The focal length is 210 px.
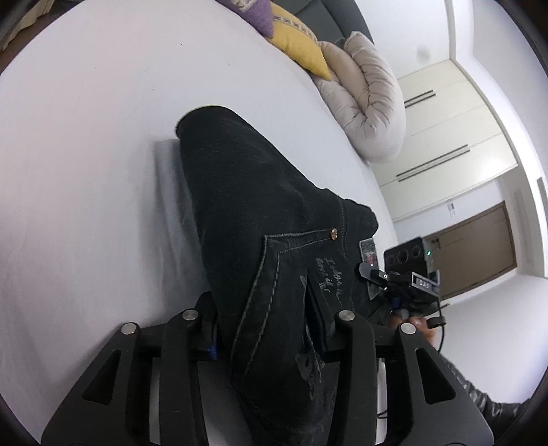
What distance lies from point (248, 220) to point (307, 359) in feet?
0.237

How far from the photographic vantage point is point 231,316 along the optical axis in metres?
0.078

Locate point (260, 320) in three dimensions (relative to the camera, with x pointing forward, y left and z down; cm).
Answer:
(7.8, 0.3, 3.6)

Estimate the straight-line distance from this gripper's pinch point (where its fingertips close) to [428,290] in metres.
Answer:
0.211

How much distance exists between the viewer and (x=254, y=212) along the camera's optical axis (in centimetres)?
9.9

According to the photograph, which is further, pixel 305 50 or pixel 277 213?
pixel 305 50

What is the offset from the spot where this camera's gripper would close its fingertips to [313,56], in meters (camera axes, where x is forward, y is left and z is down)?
(0.615, -0.207, -0.825)

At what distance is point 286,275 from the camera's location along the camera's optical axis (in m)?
0.095

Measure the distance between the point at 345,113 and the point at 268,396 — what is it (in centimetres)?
99.4

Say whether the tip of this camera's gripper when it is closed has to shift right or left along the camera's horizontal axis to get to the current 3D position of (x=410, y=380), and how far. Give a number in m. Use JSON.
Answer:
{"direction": "right", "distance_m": 0.043}

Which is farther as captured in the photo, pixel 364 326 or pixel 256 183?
pixel 256 183

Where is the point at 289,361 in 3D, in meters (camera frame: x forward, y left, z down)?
(0.079, -0.009, 0.058)

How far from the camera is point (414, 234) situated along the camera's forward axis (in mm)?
2191

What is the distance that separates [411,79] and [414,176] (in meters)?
1.292

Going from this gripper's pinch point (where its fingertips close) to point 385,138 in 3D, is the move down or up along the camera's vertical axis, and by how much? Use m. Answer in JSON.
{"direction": "up", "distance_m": 0.438}

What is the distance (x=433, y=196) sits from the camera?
197.0 cm

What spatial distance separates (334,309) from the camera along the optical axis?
8.6 cm

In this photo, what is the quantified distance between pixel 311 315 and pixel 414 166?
106.62 inches

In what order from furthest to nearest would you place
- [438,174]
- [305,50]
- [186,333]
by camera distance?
[438,174] → [305,50] → [186,333]

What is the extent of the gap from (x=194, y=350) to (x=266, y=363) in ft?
0.095

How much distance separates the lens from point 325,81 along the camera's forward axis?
2.726 ft

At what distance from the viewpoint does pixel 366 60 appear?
0.730 meters

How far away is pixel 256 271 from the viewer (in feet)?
0.284

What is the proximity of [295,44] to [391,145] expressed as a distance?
0.641 metres

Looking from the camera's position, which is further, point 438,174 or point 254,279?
point 438,174

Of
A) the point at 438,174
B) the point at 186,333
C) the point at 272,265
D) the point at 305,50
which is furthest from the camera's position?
the point at 438,174

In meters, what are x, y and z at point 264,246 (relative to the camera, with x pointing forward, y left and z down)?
(0.094, 0.002, 0.008)
